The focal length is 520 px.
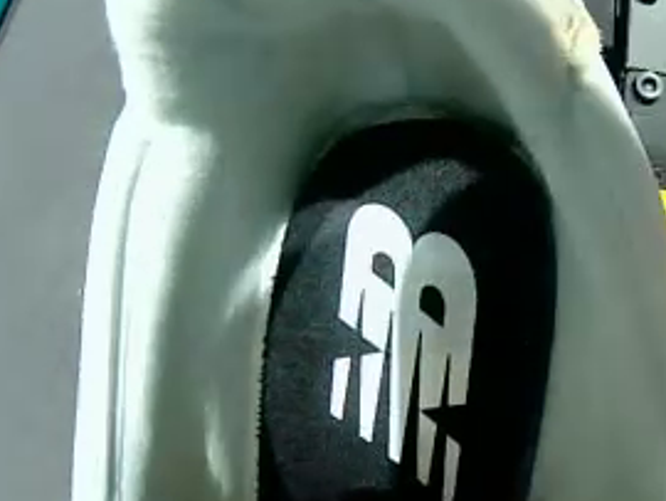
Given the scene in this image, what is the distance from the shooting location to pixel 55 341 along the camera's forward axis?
180 millimetres

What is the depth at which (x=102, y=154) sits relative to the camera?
18.8 centimetres

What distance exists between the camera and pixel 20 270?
0.633 ft

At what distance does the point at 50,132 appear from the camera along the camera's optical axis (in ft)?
0.663

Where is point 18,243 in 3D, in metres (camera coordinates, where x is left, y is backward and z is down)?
(0.137, -0.196, -0.009)

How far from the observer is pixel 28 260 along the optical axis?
192 millimetres

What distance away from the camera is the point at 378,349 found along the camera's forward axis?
4.51 inches

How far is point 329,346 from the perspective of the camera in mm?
118

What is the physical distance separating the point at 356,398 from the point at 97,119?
15.5 cm

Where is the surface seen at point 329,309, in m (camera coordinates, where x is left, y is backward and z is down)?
(0.001, -0.119, 0.013)

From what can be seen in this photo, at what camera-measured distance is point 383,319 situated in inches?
4.52

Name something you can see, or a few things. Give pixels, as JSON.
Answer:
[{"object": "black insole", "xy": [408, 327]}]

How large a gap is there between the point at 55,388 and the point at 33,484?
0.045m

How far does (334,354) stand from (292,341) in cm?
1.1

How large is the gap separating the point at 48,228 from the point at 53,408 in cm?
6.9
